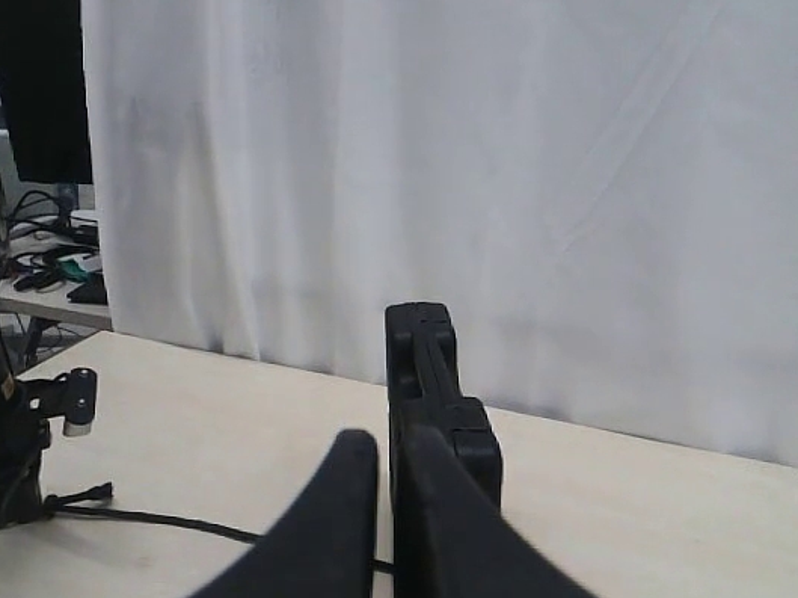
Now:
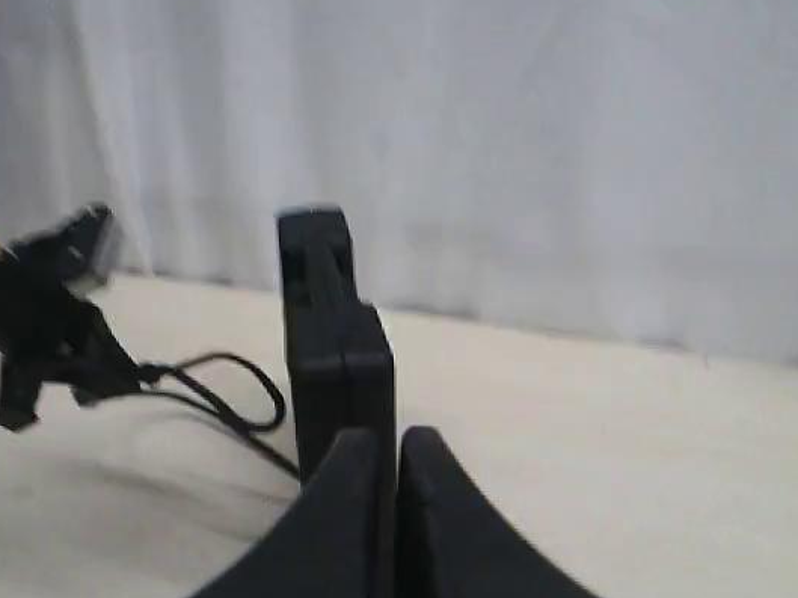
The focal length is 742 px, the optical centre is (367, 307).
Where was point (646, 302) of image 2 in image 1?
[739, 411]
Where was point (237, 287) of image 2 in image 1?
[338, 377]
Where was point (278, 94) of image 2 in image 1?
[385, 199]
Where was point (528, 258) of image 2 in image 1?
[618, 361]
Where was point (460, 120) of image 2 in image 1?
[555, 228]
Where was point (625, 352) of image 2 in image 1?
[717, 460]
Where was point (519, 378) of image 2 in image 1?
[608, 479]
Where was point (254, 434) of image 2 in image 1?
hidden
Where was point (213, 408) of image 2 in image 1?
hidden
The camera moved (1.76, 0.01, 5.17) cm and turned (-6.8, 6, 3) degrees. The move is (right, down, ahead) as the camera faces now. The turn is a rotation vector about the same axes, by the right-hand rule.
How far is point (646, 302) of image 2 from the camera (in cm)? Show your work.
Match in image 1: (739, 411)
Lens distortion: small
Without the rotation = (739, 411) rotated by (6.8, -6, -3) degrees = (646, 303)
Shift in y = 303 - 302 = 1 px, too small to triangulate
Depth by eye ≈ 80.0 cm
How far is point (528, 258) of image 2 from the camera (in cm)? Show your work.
Match in image 1: (618, 361)
Lens distortion: small
Without the rotation = (618, 361) rotated by (6.8, -6, -3) degrees = (534, 262)
Shift in x = 534 - 528 = 6 px, too small to triangulate
Depth by eye ≈ 81.6 cm
